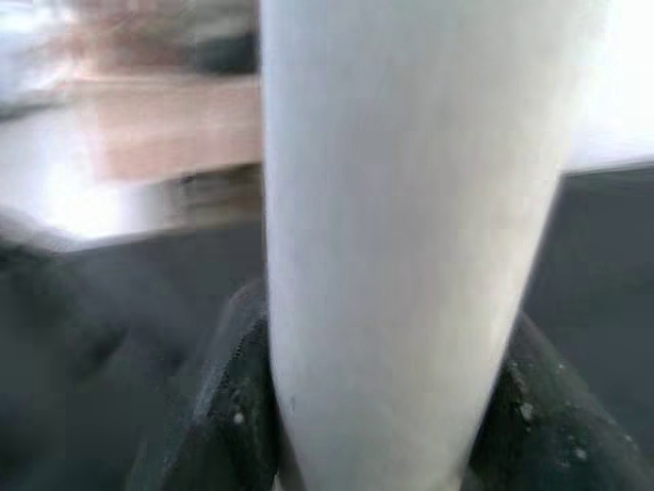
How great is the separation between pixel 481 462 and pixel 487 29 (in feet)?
0.204

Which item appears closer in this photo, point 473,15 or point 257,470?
point 473,15

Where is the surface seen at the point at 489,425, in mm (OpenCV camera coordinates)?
(25, 28, 63)

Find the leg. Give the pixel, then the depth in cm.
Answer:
(409,234), 5.0 cm

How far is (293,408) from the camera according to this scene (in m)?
0.061

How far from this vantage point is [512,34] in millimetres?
41

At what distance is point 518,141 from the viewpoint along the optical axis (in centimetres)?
4.6

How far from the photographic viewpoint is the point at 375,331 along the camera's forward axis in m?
0.052

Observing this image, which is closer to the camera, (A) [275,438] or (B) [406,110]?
(B) [406,110]

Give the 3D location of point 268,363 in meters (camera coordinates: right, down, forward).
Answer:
(-0.009, 0.019, 0.064)

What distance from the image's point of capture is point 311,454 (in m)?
0.063

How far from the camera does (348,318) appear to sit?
0.052 metres

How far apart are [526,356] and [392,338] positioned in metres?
0.024

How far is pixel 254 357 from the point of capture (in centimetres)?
6.2

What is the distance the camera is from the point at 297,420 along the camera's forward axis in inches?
2.42

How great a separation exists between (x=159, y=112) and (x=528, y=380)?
893mm
